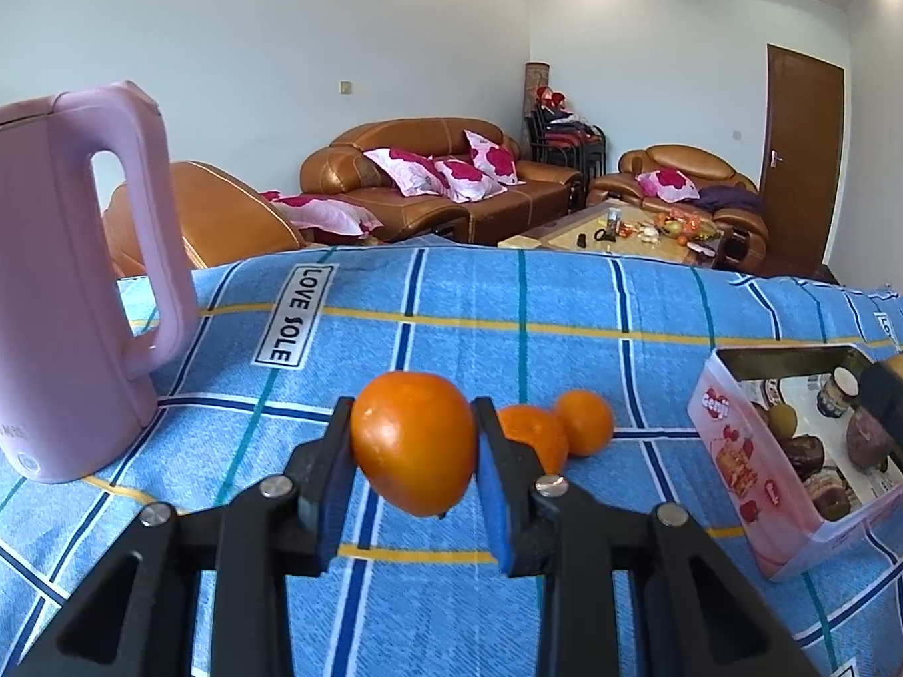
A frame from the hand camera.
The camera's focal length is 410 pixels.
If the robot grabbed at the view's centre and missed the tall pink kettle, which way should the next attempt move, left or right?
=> left
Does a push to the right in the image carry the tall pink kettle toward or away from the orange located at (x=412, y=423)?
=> toward
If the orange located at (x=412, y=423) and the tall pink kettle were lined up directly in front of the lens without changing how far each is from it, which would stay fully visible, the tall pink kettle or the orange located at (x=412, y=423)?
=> the orange
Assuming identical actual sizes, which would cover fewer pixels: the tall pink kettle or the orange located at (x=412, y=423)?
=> the tall pink kettle
